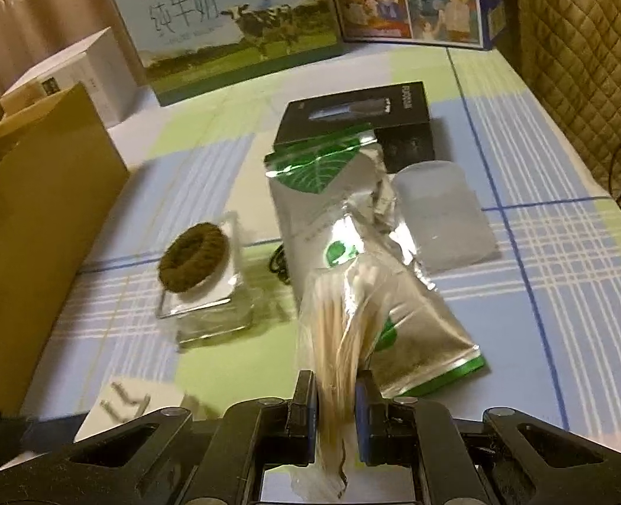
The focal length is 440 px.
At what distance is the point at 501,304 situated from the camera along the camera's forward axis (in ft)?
0.787

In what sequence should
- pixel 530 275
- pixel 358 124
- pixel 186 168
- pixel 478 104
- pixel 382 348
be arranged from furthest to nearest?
pixel 186 168
pixel 478 104
pixel 358 124
pixel 530 275
pixel 382 348

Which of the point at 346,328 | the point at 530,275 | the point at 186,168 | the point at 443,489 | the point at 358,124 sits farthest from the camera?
the point at 186,168

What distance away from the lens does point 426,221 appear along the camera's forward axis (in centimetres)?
30.3

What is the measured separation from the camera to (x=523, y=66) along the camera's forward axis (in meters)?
0.563

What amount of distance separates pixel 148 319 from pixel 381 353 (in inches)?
7.10

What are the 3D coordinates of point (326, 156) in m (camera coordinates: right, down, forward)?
(0.011, -0.065, 0.297)

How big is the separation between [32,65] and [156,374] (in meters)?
1.777

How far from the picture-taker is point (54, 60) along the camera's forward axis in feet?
1.916

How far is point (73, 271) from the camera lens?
0.367 metres

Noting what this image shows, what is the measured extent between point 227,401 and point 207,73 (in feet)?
1.581

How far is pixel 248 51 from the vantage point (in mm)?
557

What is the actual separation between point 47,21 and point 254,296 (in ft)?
5.617

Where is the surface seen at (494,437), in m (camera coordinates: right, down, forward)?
(0.035, 0.035, 0.074)

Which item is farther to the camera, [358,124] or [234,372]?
[358,124]

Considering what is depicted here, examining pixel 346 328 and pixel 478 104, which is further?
pixel 478 104

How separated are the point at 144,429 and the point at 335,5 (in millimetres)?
592

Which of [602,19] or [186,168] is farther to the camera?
[602,19]

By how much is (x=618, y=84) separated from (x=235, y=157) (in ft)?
2.007

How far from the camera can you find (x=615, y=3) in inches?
18.76

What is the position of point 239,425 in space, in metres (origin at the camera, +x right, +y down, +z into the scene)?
(-0.014, 0.033, 0.080)

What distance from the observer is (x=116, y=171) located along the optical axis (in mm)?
455

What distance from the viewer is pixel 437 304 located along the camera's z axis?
22.4 centimetres
